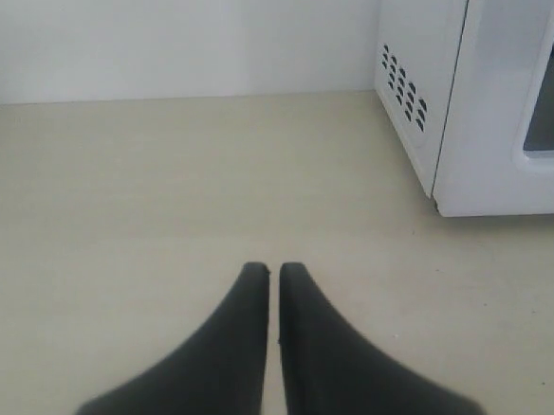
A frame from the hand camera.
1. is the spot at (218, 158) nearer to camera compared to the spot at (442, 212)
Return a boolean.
false
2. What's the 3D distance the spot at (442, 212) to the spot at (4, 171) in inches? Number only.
18.1
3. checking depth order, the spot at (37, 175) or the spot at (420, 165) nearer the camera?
spot at (420, 165)
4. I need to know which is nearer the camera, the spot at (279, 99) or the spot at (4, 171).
spot at (4, 171)
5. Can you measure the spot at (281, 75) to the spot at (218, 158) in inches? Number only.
7.2
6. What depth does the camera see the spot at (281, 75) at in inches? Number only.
25.0
